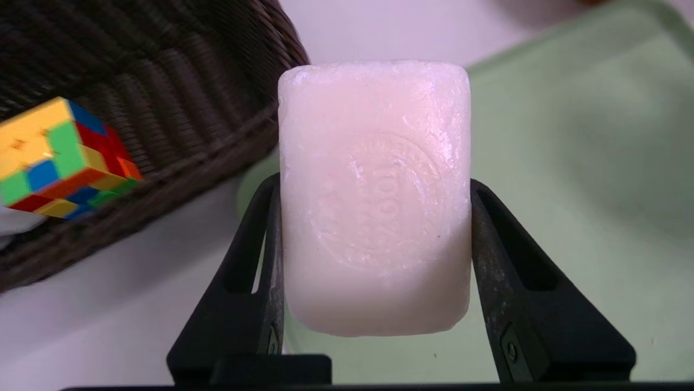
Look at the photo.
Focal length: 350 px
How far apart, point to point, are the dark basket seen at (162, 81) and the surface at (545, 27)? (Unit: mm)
They're about 333 mm apart.
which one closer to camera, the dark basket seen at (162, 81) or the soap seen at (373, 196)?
Should be the soap.
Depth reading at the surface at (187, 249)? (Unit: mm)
Roughly 276 mm.
